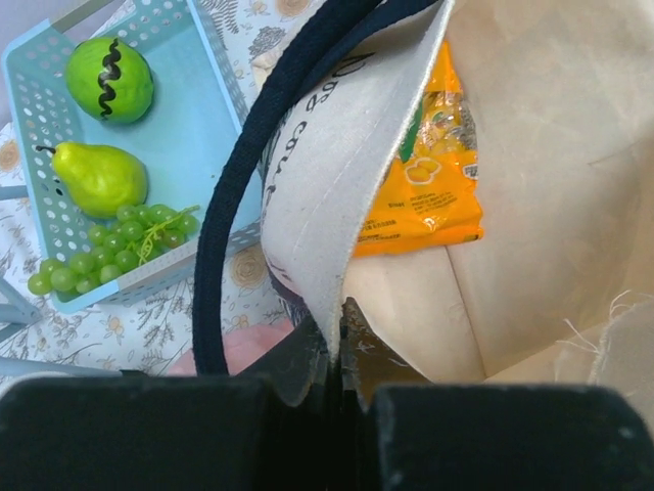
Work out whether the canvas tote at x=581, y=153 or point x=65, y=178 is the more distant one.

Point x=65, y=178 sits farther back.

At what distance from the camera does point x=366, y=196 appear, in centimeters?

Approximately 10 centimeters.

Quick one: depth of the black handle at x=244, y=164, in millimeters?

Close to 130 millimeters.

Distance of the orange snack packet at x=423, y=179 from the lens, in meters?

0.34 meters or so.

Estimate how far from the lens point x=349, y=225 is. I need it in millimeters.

The camera is 99 millimeters from point x=349, y=225.

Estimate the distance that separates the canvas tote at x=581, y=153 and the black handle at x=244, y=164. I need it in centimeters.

Estimated: 28 centimeters.

